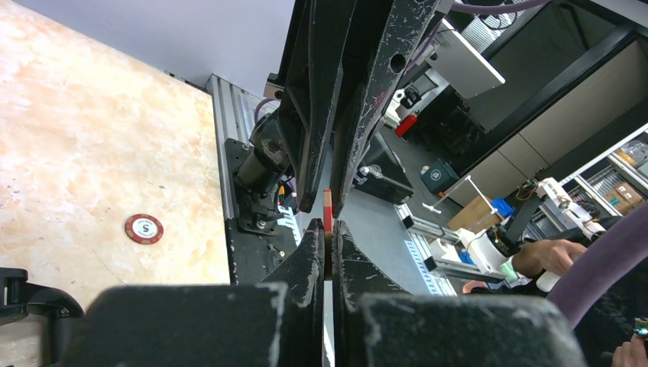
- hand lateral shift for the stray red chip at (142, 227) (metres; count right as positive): -0.210
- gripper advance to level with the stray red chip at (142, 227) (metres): 0.118
